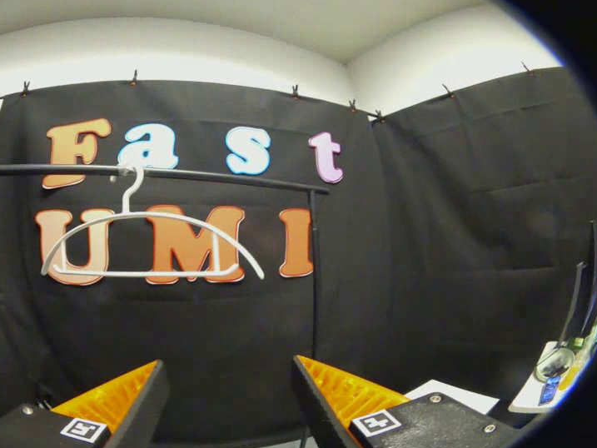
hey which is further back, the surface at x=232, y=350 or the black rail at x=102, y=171 surface at x=232, y=350
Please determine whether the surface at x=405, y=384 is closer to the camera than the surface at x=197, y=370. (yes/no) No
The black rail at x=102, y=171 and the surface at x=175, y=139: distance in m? 0.735
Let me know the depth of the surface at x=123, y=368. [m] 0.761
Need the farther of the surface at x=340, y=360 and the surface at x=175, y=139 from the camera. surface at x=340, y=360
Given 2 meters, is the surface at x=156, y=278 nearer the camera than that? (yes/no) Yes
